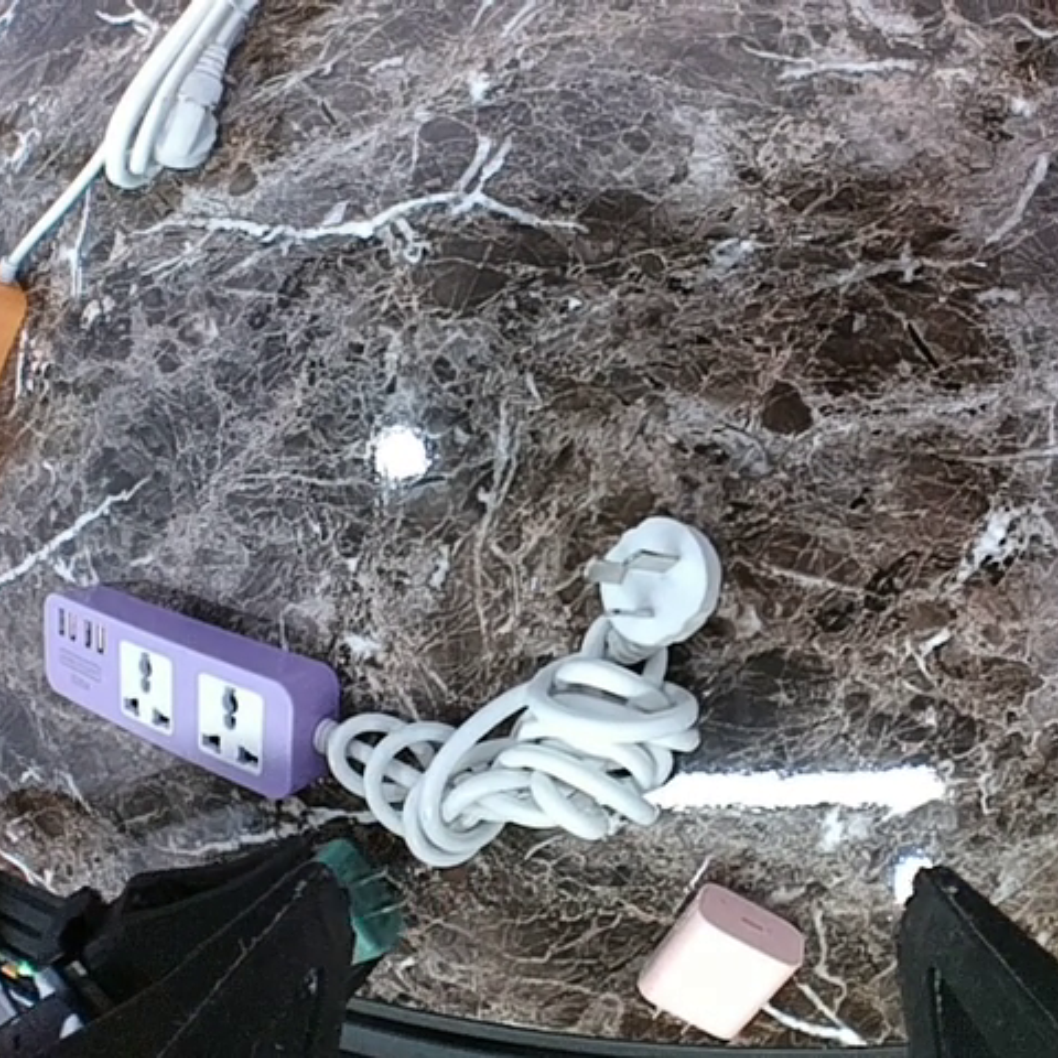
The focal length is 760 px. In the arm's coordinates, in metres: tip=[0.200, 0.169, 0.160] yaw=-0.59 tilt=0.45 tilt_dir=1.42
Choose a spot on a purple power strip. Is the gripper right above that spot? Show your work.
Purple power strip: pixel (232, 704)
Spot straight below the gripper: (724, 672)
Offset right in the image ≈ -0.181 m
Offset up in the image ≈ -0.018 m
Image right, in the arm's axes = (cos(yaw), sin(yaw)) = (cos(-0.59), sin(-0.59)) = (0.831, -0.556)
Image up, in the arm's axes = (-sin(yaw), cos(yaw)) = (0.556, 0.831)
Move = offset right × image right + offset up × image up = -0.181 × (0.831, -0.556) + (-0.018) × (0.556, 0.831) = (-0.160, 0.086) m
Target = tip + move = (0.200, 0.169) + (-0.160, 0.086) = (0.040, 0.255) m
Length of the move = √((-0.160)² + 0.086²) = 0.182 m
Lined up (within 0.02 m)? 0.182 ≥ 0.02, so no
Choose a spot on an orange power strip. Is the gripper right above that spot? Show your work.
Orange power strip: pixel (1, 307)
Spot straight below the gripper: (724, 672)
Offset right in the image ≈ -0.371 m
Offset up in the image ≈ 0.168 m
Image right, in the arm's axes = (cos(yaw), sin(yaw)) = (cos(-0.59), sin(-0.59)) = (0.831, -0.556)
Image up, in the arm's axes = (-sin(yaw), cos(yaw)) = (0.556, 0.831)
Move = offset right × image right + offset up × image up = -0.371 × (0.831, -0.556) + 0.168 × (0.556, 0.831) = (-0.215, 0.346) m
Target = tip + move = (0.200, 0.169) + (-0.215, 0.346) = (-0.015, 0.515) m
Length of the move = √((-0.215)² + 0.346²) = 0.407 m
Lined up (within 0.02 m)? 0.407 ≥ 0.02, so no
